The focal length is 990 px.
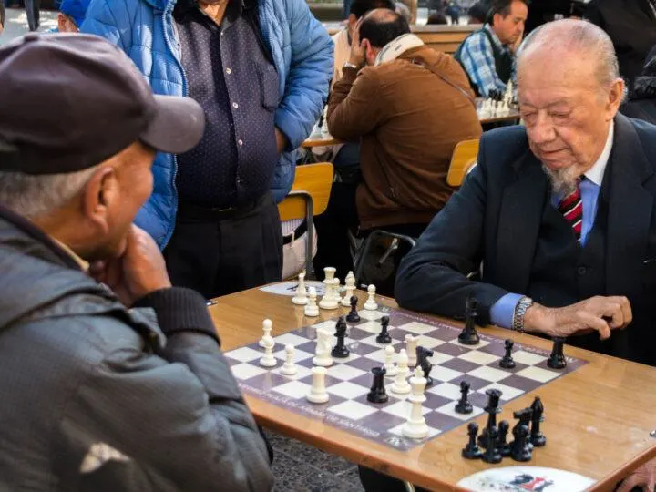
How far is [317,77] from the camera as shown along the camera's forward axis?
3.96m

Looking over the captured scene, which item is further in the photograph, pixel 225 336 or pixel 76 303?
pixel 225 336

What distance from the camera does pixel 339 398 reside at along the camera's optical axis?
2.25 meters

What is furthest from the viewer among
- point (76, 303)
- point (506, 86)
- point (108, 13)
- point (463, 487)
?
point (506, 86)

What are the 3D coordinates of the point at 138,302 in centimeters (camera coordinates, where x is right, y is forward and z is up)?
(-34, 177, -10)

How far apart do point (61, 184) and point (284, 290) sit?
1.69 metres

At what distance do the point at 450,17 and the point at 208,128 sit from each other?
547 inches

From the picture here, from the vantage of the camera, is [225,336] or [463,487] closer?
[463,487]

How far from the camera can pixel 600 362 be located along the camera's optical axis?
2531 millimetres

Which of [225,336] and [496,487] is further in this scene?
[225,336]

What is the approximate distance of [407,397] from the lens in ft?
7.40

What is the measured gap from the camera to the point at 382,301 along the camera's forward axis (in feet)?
10.0

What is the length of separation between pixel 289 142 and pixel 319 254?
204cm

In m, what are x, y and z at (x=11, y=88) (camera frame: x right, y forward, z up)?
(-0.46, 1.42, 0.23)

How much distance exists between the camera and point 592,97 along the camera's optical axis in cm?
281

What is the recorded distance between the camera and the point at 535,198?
296 centimetres

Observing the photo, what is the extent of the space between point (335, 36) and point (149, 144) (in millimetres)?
7040

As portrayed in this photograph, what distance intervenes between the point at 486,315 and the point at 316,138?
10.8 ft

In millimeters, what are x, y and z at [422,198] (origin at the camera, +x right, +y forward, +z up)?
(510, 5344, 259)

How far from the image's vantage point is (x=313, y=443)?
2.05 meters

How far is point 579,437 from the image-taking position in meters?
2.06

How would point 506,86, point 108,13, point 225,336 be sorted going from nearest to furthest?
point 225,336
point 108,13
point 506,86

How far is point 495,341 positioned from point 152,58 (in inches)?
60.4
